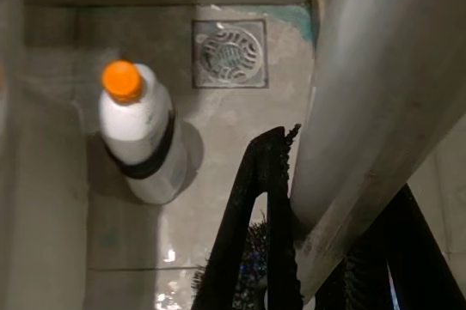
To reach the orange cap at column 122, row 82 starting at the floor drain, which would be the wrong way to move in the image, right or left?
right
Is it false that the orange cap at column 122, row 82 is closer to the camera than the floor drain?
no
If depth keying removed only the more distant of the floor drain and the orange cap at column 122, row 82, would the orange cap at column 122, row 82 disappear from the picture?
no
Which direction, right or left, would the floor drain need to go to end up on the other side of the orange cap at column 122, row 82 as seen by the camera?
left
